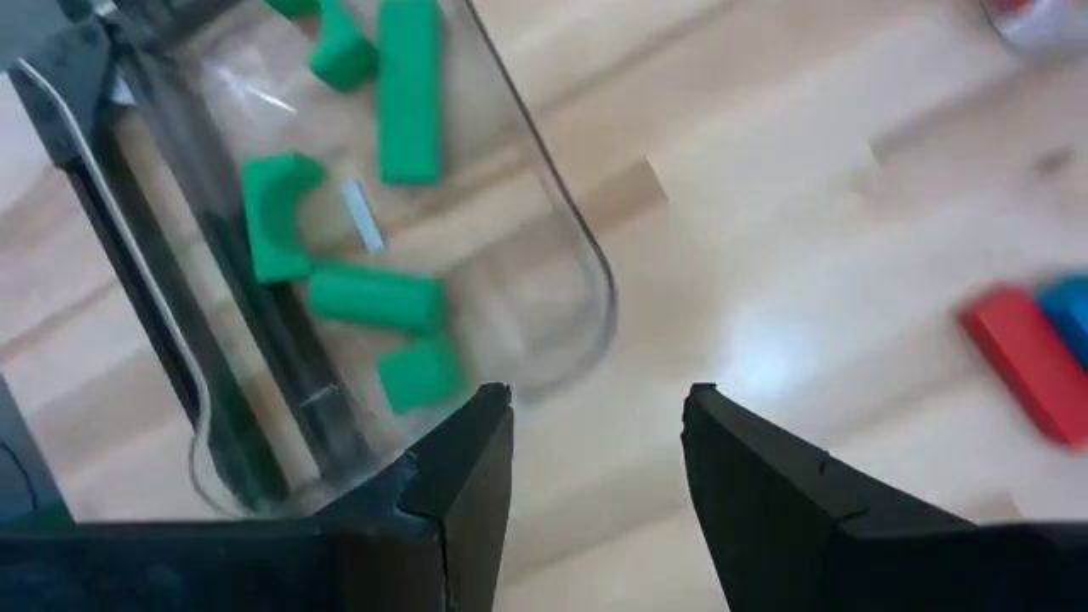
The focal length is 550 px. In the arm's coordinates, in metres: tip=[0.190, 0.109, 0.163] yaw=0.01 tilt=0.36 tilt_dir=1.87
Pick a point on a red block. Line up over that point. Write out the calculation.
Red block: at (1003, 320)
Where the gripper would land: (606, 347)
Gap right in the picture ≈ 0.178 m
Gap up in the picture ≈ 0.014 m
Picture right, in the arm's axes = (cos(yaw), sin(yaw)) = (cos(0.01), sin(0.01)) = (1.000, 0.010)
Picture up, in the arm's axes = (-sin(yaw), cos(yaw)) = (-0.010, 1.000)
Move = gap right × picture right + gap up × picture up = 0.178 × (1.000, 0.010) + 0.014 × (-0.010, 1.000) = (0.178, 0.016) m
New position = tip + move = (0.190, 0.109) + (0.178, 0.016) = (0.368, 0.125) m
Distance to move = √(0.178² + 0.016²) = 0.179 m
Lined up already (within 0.02 m)? 0.179 ≥ 0.02, so no
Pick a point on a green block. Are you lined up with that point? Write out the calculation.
Green block: at (405, 31)
Where the gripper would land: (606, 347)
Gap right in the picture ≈ -0.096 m
Gap up in the picture ≈ 0.154 m
Picture right, in the arm's axes = (cos(yaw), sin(yaw)) = (cos(0.01), sin(0.01)) = (1.000, 0.010)
Picture up, in the arm's axes = (-sin(yaw), cos(yaw)) = (-0.010, 1.000)
Move = gap right × picture right + gap up × picture up = -0.096 × (1.000, 0.010) + 0.154 × (-0.010, 1.000) = (-0.098, 0.153) m
New position = tip + move = (0.190, 0.109) + (-0.098, 0.153) = (0.092, 0.262) m
Distance to move = √((-0.098)² + 0.153²) = 0.182 m
Lined up (within 0.02 m)? 0.182 ≥ 0.02, so no
